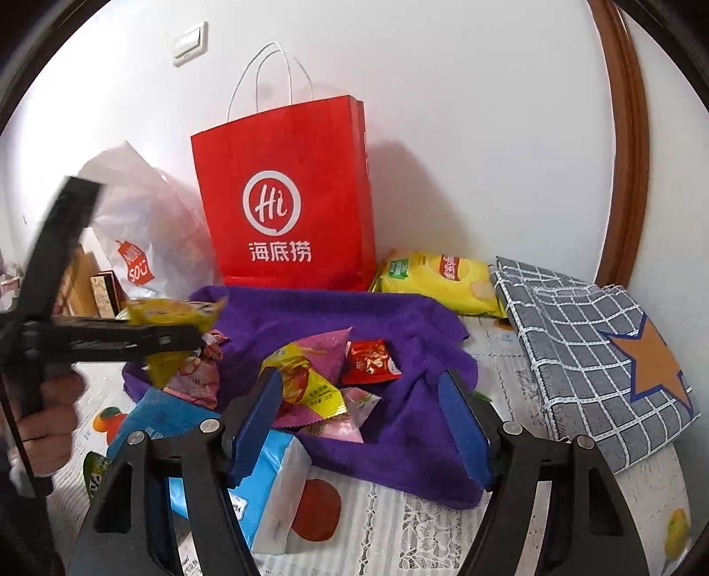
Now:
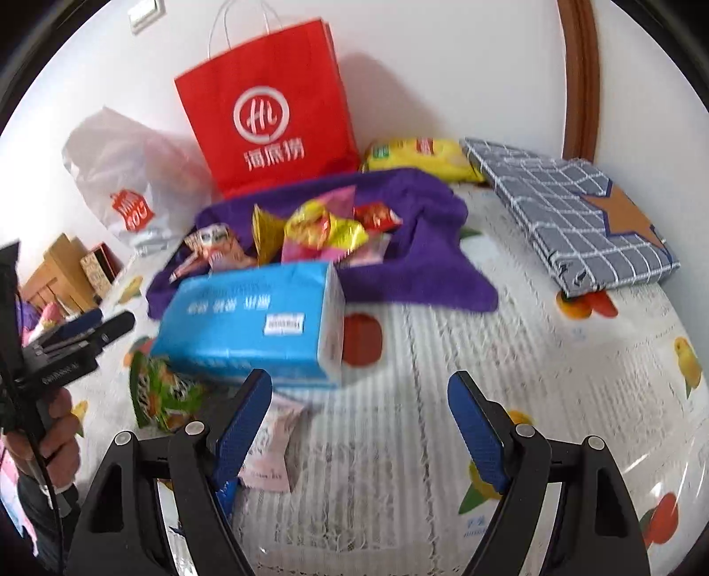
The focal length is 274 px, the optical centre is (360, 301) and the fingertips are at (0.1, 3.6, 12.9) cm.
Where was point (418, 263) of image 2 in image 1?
[399, 453]
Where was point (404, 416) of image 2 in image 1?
out of view
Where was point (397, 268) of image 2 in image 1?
[374, 453]
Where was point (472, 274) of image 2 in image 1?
[460, 468]
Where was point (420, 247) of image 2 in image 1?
[408, 428]
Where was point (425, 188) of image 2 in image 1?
[436, 338]
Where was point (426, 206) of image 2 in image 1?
[430, 369]
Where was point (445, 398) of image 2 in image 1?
out of view
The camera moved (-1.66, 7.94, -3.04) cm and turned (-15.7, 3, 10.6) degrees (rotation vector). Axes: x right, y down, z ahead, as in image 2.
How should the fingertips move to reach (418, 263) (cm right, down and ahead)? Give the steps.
In image 1: (399, 453)
Lens distortion: too large to triangulate
Depth ≈ 21.4 cm
Right of the camera = (x - centre x) × depth / focal length = (418 - 360) × 21.4 / 274 = 4.5 cm
Down from the camera = (y - centre y) × depth / focal length = (263 - 301) × 21.4 / 274 = -3.0 cm
From the fingertips = (right, down, depth) - fingertips = (4.5, -3.0, 21.4) - (0.1, 3.6, 12.9) = (4.4, -6.6, 8.5) cm
Between the fingers? no
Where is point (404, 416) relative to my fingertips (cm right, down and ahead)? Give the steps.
In image 1: out of view, so can't triangulate
Depth ≈ 17.1 cm
Right of the camera ≈ 3.0 cm
Down from the camera ≈ 7.7 cm
From the fingertips = (right, down, depth) - fingertips = (3.0, 7.7, 17.1) - (0.1, 3.6, 12.9) = (2.9, 4.1, 4.2) cm
Between the fingers? no
